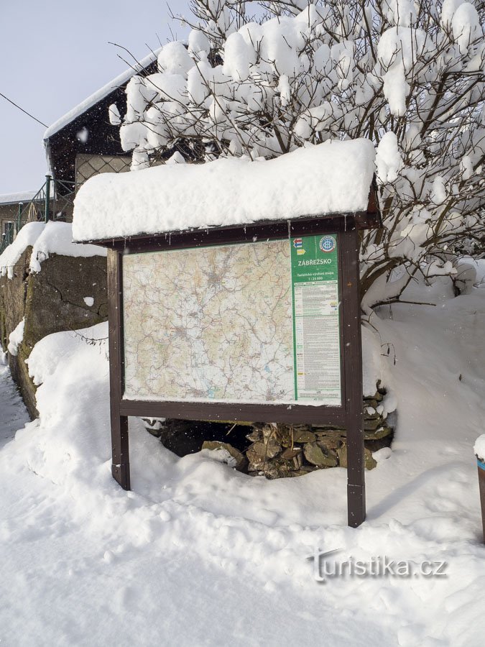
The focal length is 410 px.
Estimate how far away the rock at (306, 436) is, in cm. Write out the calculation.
Opposite edges: (293, 436), (315, 436)
Physical span: about 23.1 cm
Apparent span = 315 - 293 = 22 px
Depth = focal length * physical span / apparent span = 410 * 23.1 / 22 = 430.5 cm
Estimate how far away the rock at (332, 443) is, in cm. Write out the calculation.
Opposite edges: (317, 440), (343, 443)
Physical span: about 27.3 cm
Apparent span = sqrt((343 - 317)^2 + (443 - 440)^2) = 26 px
Depth = focal length * physical span / apparent span = 410 * 27.3 / 26 = 430.5 cm
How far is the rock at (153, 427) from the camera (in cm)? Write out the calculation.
Opposite edges: (142, 420), (165, 420)
Physical span: about 26.7 cm
Apparent span = 165 - 142 = 23 px
Depth = focal length * physical span / apparent span = 410 * 26.7 / 23 = 476.0 cm
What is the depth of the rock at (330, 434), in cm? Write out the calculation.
Opposite edges: (314, 432), (345, 433)
Physical span: about 31.8 cm
Apparent span = sqrt((345 - 314)^2 + (433 - 432)^2) = 31 px
Depth = focal length * physical span / apparent span = 410 * 31.8 / 31 = 420.6 cm
